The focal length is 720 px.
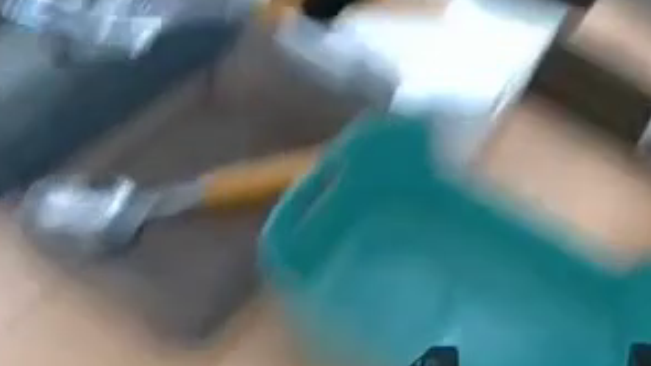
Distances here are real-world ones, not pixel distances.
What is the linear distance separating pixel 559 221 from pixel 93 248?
11.30 inches

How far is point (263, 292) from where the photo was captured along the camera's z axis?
41.6 cm

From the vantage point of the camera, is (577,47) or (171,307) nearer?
(171,307)

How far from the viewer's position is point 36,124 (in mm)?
425

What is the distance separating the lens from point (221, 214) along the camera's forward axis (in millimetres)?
445

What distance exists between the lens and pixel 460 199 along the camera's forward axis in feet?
1.399

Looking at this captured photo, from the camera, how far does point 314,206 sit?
388mm

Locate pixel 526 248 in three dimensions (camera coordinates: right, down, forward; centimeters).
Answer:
(12.1, 3.9, 41.7)

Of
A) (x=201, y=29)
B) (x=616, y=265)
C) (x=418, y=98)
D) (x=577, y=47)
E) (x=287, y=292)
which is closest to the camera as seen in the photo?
(x=287, y=292)

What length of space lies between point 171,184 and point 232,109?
0.244 ft

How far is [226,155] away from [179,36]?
79 millimetres

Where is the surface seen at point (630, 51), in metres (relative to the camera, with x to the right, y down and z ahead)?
(0.262, -0.115, 0.596)

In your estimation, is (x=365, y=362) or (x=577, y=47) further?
(x=577, y=47)

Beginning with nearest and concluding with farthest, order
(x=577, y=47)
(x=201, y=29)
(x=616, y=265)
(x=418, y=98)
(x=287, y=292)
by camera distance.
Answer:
(x=287, y=292), (x=616, y=265), (x=418, y=98), (x=201, y=29), (x=577, y=47)

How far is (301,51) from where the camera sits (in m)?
0.472

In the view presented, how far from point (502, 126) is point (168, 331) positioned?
275 mm

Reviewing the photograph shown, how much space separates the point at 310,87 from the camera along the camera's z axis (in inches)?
19.02

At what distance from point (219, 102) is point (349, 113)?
0.301 feet

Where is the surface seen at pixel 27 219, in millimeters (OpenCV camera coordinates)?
(-148, 20, 398)

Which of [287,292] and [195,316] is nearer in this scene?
[287,292]

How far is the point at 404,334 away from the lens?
0.401m

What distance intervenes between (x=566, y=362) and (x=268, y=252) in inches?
7.42

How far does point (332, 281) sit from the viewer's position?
419mm
